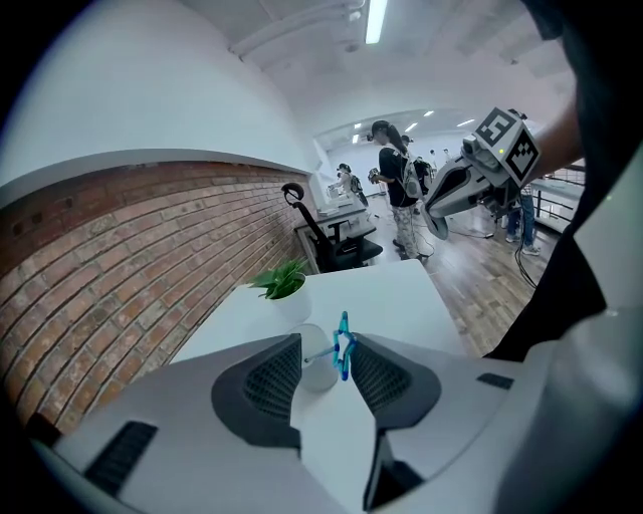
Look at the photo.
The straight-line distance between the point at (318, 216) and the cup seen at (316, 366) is 1.743 metres.
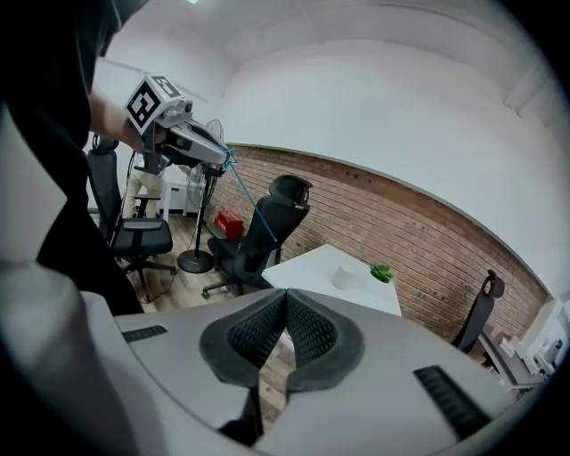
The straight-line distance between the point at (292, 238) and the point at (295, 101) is 1.484 metres.
